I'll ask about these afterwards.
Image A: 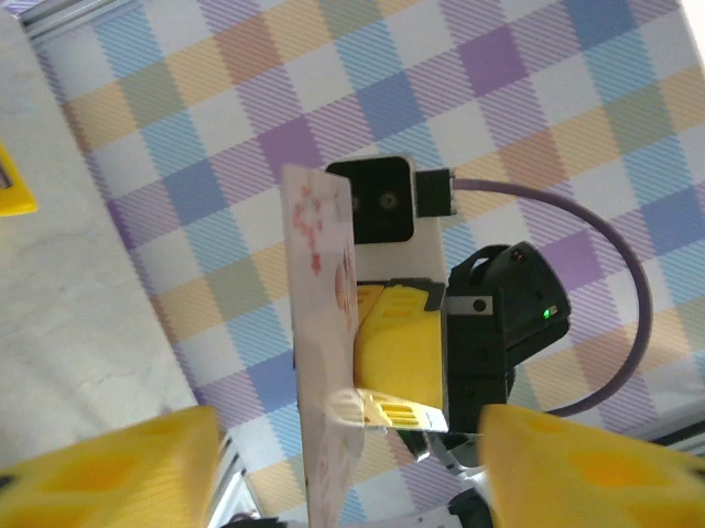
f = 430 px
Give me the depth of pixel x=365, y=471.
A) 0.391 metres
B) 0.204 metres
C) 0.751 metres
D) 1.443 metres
C
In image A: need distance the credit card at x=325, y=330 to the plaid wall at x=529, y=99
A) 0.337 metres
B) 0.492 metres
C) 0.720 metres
C
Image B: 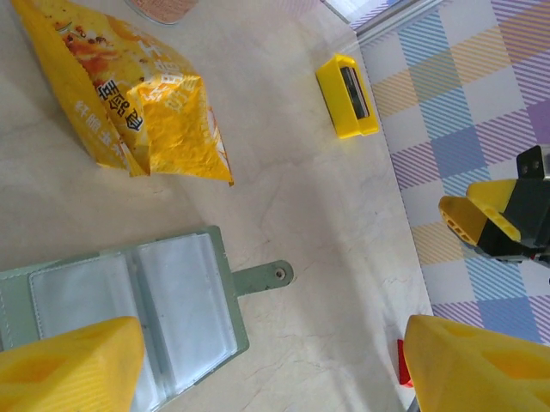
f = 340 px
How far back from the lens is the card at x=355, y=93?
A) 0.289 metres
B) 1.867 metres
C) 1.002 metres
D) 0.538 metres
D
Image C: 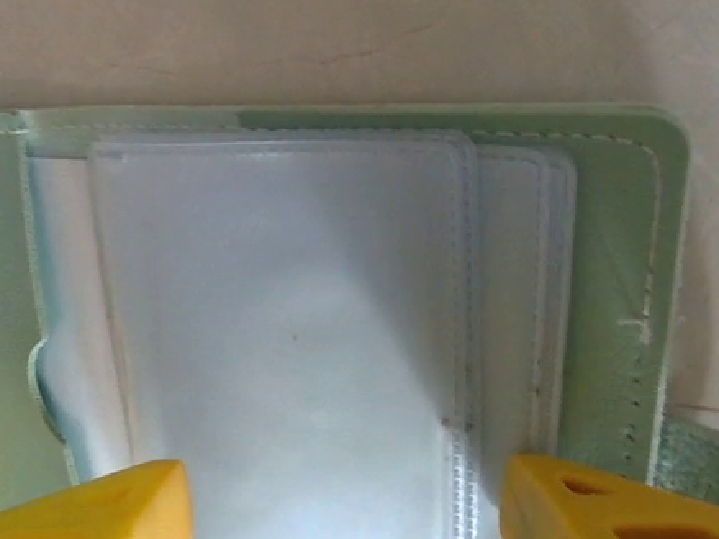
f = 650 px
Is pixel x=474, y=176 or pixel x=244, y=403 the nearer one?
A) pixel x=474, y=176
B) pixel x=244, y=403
A
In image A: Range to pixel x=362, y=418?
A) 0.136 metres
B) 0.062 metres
A
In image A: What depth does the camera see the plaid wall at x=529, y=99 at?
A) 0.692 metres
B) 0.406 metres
A
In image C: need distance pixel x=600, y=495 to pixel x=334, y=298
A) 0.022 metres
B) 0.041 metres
B
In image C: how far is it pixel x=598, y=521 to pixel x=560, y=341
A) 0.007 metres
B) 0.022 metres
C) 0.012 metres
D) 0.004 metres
B
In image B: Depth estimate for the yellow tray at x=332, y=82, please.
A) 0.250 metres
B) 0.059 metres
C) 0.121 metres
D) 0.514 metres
D
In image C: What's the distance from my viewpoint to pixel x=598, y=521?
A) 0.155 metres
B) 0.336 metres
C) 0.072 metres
C
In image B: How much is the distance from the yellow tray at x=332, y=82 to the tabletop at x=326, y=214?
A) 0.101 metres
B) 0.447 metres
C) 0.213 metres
C
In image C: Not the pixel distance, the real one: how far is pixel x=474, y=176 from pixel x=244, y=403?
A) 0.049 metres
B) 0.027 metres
A
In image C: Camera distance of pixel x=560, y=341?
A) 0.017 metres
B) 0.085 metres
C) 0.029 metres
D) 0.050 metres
B
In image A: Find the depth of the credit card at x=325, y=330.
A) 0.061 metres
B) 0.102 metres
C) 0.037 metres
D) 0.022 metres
B
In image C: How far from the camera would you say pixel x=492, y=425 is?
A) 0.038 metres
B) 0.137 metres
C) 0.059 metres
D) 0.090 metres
D
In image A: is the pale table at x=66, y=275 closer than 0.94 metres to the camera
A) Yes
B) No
A
